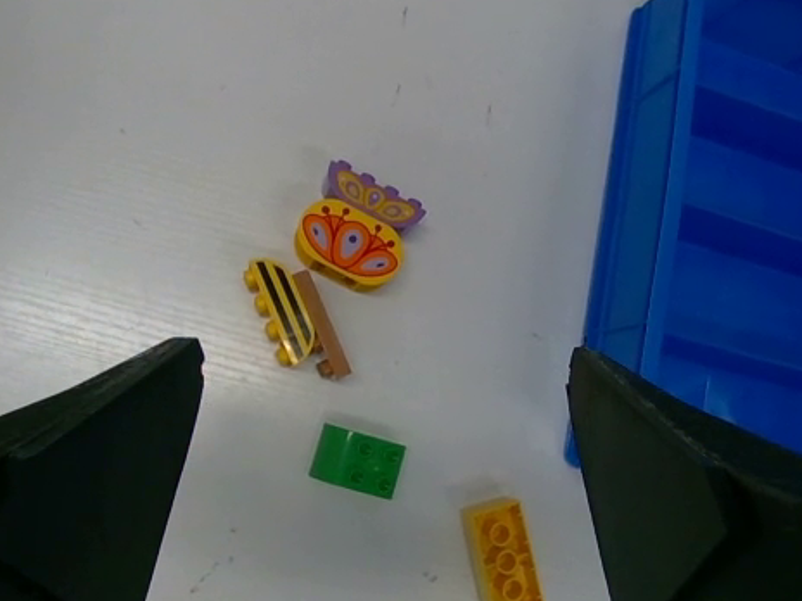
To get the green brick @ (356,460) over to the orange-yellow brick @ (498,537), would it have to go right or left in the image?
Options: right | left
right
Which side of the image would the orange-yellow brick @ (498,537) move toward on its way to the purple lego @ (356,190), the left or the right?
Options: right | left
left
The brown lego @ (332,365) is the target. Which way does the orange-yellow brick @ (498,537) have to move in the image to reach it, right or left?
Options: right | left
left
